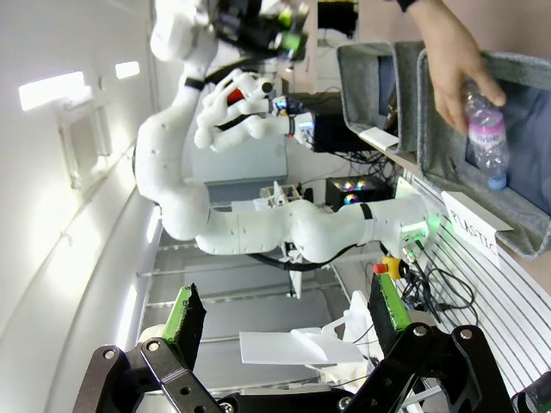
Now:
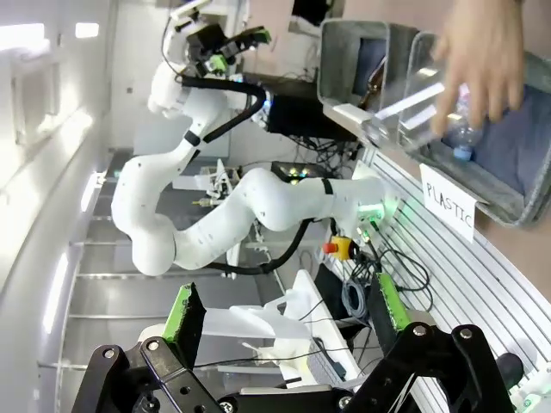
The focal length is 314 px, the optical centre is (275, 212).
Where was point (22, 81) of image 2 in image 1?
[70, 128]
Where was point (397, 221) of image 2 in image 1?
[441, 238]
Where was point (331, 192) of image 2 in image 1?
[370, 216]
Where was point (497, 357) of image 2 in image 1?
[540, 375]
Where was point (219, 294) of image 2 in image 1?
[287, 315]
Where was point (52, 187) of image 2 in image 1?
[114, 223]
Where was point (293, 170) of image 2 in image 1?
[348, 185]
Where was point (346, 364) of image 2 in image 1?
hidden
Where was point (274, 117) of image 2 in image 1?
[318, 138]
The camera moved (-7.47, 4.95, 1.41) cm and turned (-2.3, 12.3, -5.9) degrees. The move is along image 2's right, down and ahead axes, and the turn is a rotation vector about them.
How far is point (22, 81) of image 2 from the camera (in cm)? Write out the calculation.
Match in image 1: (70, 128)
Lens distortion: too large to triangulate
Depth ~ 167.8 cm
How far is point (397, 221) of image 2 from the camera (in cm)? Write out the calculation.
Match in image 1: (441, 238)
Lens distortion: too large to triangulate
Depth ~ 83.3 cm
